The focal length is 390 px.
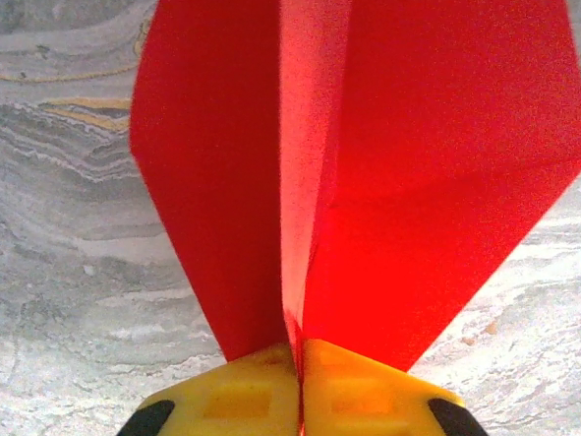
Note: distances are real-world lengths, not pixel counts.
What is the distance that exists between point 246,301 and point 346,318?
28 millimetres

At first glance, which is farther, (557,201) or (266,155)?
(557,201)

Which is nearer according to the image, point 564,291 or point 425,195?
point 425,195

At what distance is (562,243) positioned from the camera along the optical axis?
0.365 ft

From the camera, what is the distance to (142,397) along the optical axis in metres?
0.110

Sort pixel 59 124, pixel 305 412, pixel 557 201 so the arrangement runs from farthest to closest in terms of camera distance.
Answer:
pixel 557 201, pixel 59 124, pixel 305 412

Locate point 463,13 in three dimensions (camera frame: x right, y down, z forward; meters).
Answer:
(0.038, -0.045, 0.084)

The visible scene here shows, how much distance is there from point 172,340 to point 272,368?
42 mm

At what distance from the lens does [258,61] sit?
0.076 metres

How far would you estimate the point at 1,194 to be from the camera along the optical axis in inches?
3.45

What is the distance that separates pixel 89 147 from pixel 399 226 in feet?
0.247

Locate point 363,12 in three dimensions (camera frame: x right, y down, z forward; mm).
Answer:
(16, -44, 82)

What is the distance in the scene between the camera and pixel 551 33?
0.089 metres

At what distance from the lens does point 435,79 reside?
0.288 ft

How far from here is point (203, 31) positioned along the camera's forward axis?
3.02 inches

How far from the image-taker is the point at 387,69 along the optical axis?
8.6 centimetres

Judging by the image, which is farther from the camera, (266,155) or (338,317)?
(338,317)

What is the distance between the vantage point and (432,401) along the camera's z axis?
0.204ft

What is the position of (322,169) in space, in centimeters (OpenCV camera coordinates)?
(0.7, -1.1, 8.7)

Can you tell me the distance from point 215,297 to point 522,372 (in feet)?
0.348

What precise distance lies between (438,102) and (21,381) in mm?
130

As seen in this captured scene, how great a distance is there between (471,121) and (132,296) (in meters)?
0.095

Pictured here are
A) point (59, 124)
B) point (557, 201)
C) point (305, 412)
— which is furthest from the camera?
point (557, 201)
